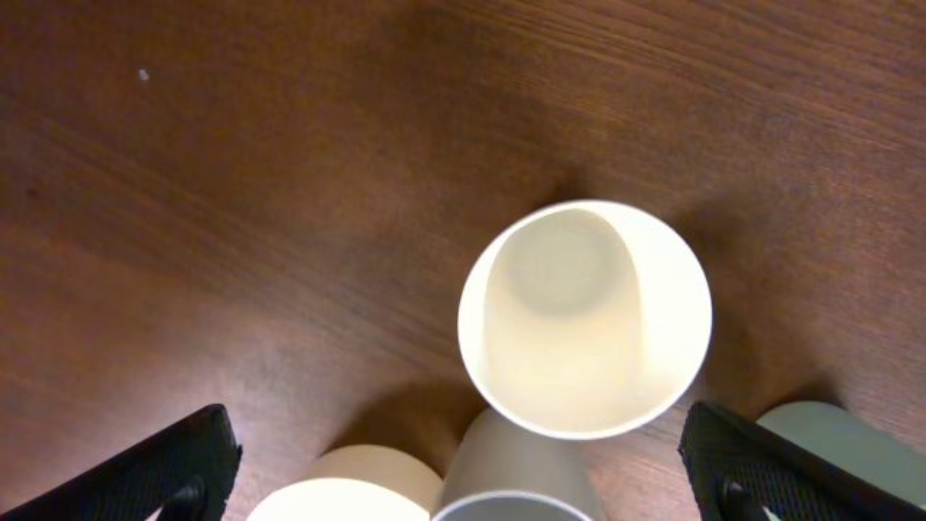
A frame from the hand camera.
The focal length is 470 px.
(1) In the image, does the gripper appear to the left of the white cup near (583, 323)?
Solution: Yes.
(2) In a straight line, is the grey cup near (515, 479) more than 20 centimeters from where the gripper's fingertips are?
Solution: No.
(3) If someone slid the grey cup near (515, 479) over to the white cup near (583, 323), would it travel up or down in the frame?
Solution: up
